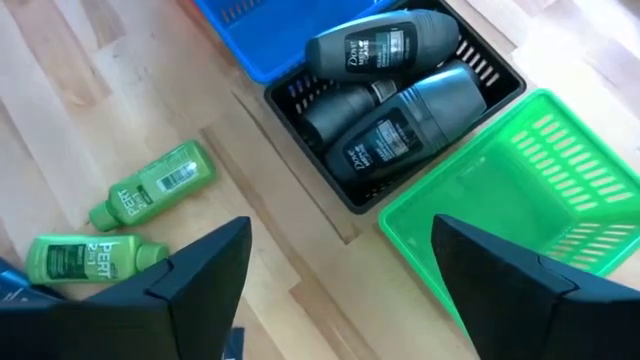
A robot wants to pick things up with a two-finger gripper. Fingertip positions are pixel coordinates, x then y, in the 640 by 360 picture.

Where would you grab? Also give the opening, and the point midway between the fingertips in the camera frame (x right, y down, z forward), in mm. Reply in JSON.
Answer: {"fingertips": [[144, 164], [174, 221]], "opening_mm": 58, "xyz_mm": [-131, 11, 267]}

